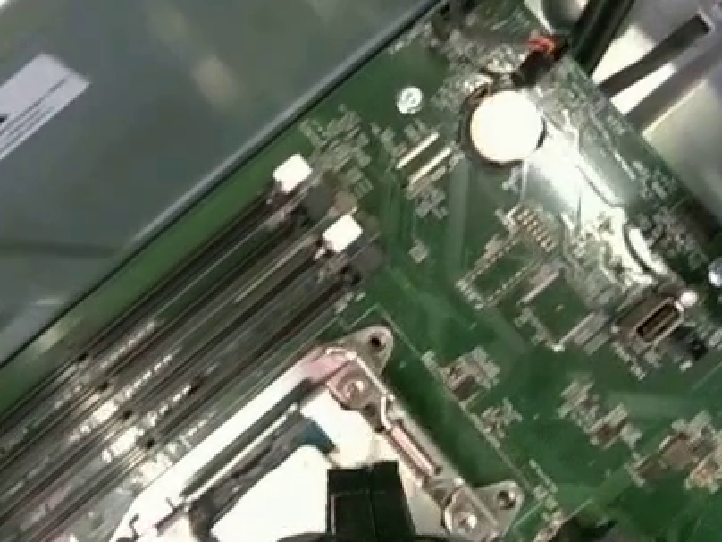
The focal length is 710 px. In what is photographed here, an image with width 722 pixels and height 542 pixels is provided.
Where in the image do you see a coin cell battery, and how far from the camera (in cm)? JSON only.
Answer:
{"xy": [506, 124], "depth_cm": 19.8}

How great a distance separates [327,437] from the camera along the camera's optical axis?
195mm

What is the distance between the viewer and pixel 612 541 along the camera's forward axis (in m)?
0.19

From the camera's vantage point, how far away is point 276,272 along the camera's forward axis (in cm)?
19.9

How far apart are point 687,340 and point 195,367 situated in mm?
136

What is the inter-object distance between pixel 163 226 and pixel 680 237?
0.480ft

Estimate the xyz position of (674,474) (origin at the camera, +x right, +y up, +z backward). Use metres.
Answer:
(0.087, -0.056, -0.205)

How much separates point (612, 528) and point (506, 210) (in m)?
0.09

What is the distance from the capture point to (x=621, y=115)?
20.5cm

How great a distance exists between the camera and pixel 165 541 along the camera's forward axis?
0.648 feet

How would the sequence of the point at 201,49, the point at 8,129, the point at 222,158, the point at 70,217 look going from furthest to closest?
the point at 222,158 → the point at 70,217 → the point at 201,49 → the point at 8,129

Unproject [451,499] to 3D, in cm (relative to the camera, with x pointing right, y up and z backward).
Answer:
(2.4, -6.1, -19.7)

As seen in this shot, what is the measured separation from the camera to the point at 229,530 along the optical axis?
0.635ft

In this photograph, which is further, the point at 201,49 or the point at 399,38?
the point at 399,38

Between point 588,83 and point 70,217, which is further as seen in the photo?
point 588,83

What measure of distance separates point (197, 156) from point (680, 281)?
0.14 metres

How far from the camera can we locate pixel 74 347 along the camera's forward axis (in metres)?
0.20

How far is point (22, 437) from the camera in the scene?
0.652 ft
